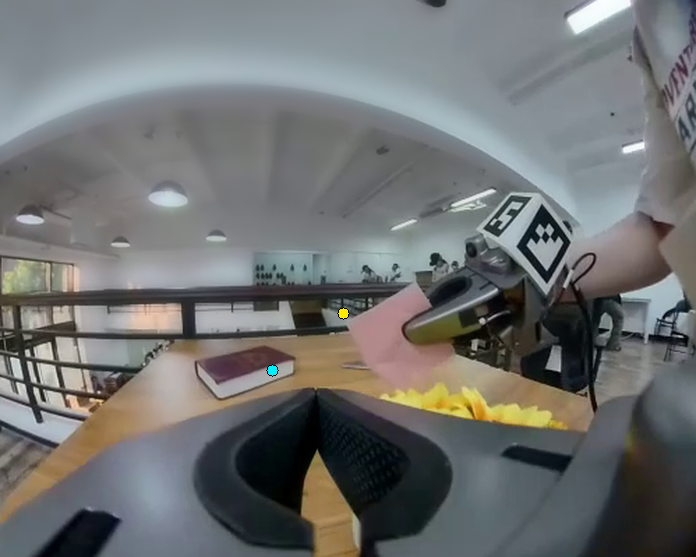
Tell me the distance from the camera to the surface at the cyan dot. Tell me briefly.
Close to 46.1 cm.
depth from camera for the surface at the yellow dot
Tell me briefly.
Close to 569.2 cm.
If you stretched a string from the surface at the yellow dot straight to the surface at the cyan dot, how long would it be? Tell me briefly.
Estimated: 528.2 cm.
